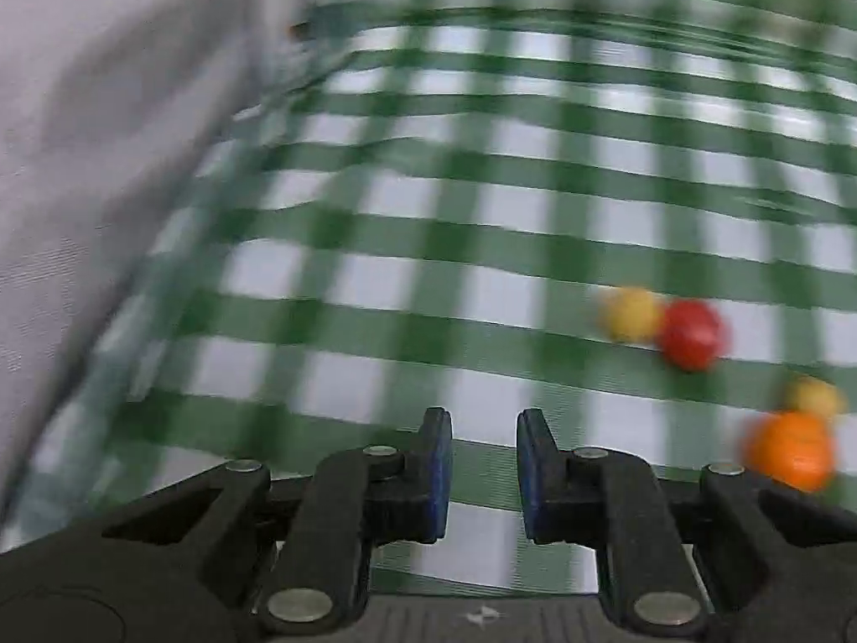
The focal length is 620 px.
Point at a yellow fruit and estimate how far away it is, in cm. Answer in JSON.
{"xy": [631, 312], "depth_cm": 27.5}
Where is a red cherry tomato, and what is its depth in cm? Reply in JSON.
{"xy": [693, 339], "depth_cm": 26.7}
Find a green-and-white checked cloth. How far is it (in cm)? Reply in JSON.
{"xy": [781, 17], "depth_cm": 41.3}
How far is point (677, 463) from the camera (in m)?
0.248
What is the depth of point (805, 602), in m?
0.055
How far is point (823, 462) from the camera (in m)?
0.224
